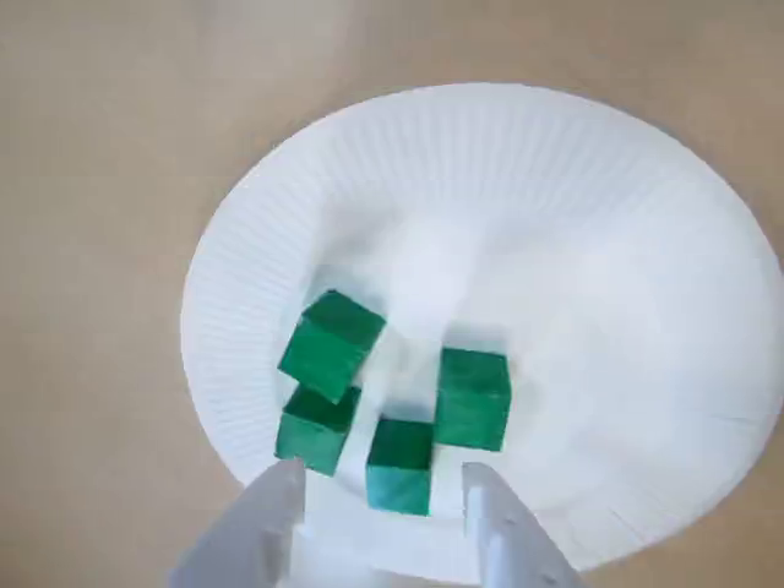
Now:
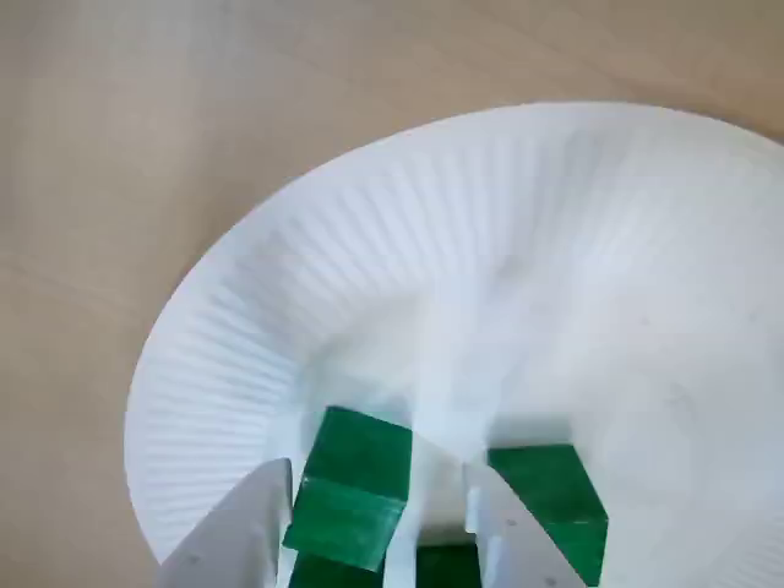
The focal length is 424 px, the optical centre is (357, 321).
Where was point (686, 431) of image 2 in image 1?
[597, 379]
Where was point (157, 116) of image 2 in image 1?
[242, 66]
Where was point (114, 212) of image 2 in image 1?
[201, 129]
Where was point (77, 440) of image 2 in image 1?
[145, 296]
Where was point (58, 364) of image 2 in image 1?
[143, 235]
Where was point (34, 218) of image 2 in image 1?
[147, 124]
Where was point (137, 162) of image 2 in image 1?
[224, 96]
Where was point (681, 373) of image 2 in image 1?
[597, 329]
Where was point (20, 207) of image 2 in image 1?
[139, 115]
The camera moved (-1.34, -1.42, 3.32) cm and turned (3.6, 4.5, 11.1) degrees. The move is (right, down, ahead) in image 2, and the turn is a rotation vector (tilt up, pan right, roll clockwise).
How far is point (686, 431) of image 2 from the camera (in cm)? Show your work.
In image 1: (597, 379)
Lens distortion: small
With the camera's turn undone = (597, 379) rotated by (-3.6, -4.5, -11.1) degrees = (565, 361)
Parallax in x = 565 - 686 = -121 px
Pixels from centre = 565 - 357 = 208 px
Depth = (focal length * move right - pixels from centre * move ahead) / parallax = (424 * (-1.34) - 208 * 3.32) / (-121) = (-568.16 - 690.56) / (-121) = -1258.72 / (-121) = 10.4 cm
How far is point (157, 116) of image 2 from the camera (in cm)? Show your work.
In image 1: (242, 66)
Lens distortion: small
With the camera's turn undone = (242, 66) rotated by (-3.6, -4.5, -11.1) degrees = (165, 124)
Parallax in x = 165 - 157 = 8 px, too small to triangulate
Depth ≈ 7.4 cm
